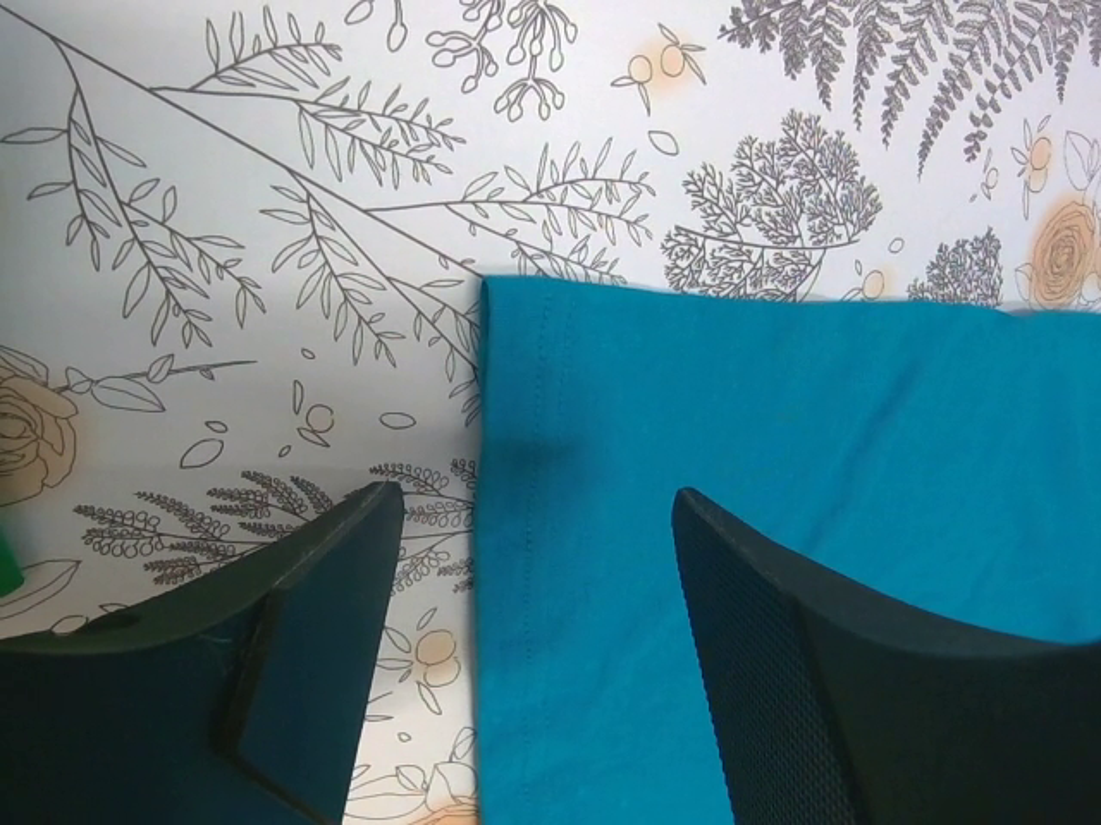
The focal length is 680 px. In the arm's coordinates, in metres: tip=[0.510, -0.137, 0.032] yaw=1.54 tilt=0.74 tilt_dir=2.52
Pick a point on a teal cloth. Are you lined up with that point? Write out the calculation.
Teal cloth: pixel (907, 442)
Going straight down, the gripper lands at: (502, 478)
Error right in the picture ≈ 0.146 m
Error up in the picture ≈ -0.009 m (as if seen from straight overhead; perspective puts the point's pixel above the landing spot)
Picture right, in the arm's axes = (cos(yaw), sin(yaw)) = (cos(1.54), sin(1.54)) = (0.031, 1.000)
Picture up, in the arm's axes = (-sin(yaw), cos(yaw)) = (-1.000, 0.031)
Move = error right × picture right + error up × picture up = 0.146 × (0.031, 1.000) + (-0.009) × (-1.000, 0.031) = (0.014, 0.146) m
Target = tip + move = (0.510, -0.137) + (0.014, 0.146) = (0.524, 0.009) m
Length of the move = √(0.014² + 0.146²) = 0.147 m
Lined up (within 0.02 m)? 0.147 ≥ 0.02, so no
